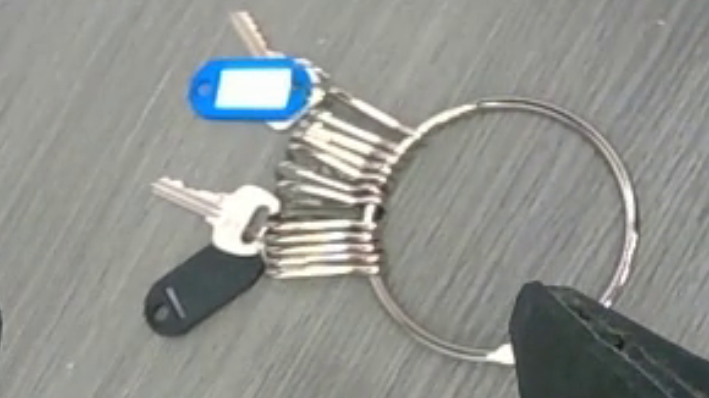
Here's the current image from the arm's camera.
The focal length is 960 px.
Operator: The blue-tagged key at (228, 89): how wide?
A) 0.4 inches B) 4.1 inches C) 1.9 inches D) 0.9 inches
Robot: D
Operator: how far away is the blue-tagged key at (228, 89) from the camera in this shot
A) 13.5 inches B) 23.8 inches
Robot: A
